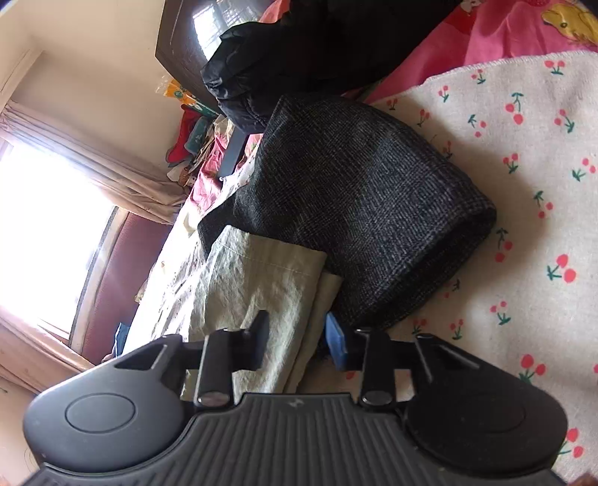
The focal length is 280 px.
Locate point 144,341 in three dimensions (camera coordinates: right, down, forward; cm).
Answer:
(-43.5, 26.0, 69.0)

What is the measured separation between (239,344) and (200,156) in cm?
156.4

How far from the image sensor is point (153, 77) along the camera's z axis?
1.473 m

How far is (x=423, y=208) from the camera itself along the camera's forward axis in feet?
0.439

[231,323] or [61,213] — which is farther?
[61,213]

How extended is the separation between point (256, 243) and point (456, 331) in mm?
150

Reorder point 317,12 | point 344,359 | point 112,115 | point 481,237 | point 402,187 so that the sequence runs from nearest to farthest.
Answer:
1. point 344,359
2. point 481,237
3. point 402,187
4. point 317,12
5. point 112,115

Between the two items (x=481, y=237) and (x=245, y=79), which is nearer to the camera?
(x=481, y=237)

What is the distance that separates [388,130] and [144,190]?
210.9 centimetres

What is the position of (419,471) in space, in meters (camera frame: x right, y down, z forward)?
(0.022, 0.039, 0.034)

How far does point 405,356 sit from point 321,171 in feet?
0.532

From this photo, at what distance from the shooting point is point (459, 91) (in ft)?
0.446

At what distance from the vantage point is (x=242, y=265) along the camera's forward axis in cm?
21.3

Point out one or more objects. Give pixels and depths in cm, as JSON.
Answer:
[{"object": "curtain", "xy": [123, 179], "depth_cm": 177.7}]

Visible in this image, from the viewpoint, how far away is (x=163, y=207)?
1.943 meters

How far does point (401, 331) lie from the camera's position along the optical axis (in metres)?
0.162

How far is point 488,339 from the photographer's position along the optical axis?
108mm

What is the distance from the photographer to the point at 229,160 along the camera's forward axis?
715 mm
